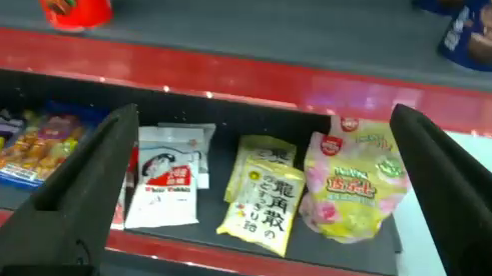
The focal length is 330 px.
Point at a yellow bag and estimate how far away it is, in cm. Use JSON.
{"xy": [262, 211], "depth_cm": 65.1}
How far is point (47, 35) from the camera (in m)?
0.327
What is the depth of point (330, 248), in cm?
63.3
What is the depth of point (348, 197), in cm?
58.4
